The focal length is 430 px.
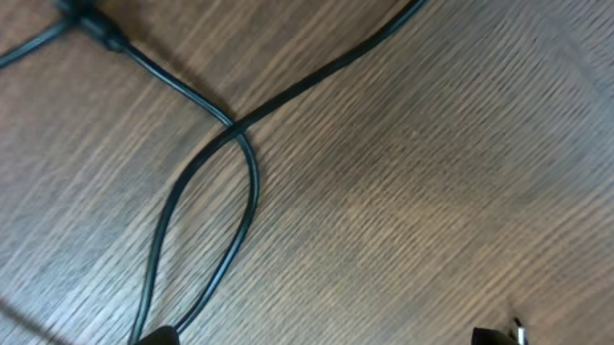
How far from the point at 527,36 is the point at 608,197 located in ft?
0.21

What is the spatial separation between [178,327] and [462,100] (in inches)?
5.20

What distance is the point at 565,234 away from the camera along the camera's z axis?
152 millimetres

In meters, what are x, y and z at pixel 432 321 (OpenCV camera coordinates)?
(0.048, 0.057, 0.159)

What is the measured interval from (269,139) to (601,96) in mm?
116

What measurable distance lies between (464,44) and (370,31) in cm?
3.2

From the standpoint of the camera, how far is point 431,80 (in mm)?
144

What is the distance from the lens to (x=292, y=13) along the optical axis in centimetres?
14.2

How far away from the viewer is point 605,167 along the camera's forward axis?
147 millimetres

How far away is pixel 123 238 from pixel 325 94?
88mm

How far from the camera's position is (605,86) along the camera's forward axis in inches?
5.62

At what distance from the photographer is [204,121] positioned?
0.15 m

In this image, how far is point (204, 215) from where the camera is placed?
6.08 inches

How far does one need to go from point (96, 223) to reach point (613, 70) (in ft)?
0.62

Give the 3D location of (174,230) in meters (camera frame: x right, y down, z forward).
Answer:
(-0.047, 0.021, 0.156)

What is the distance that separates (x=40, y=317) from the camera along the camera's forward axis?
0.535 feet

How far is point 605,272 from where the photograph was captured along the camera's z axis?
0.15 metres

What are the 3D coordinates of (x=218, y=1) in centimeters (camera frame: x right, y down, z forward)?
(-2.8, -5.5, 14.2)
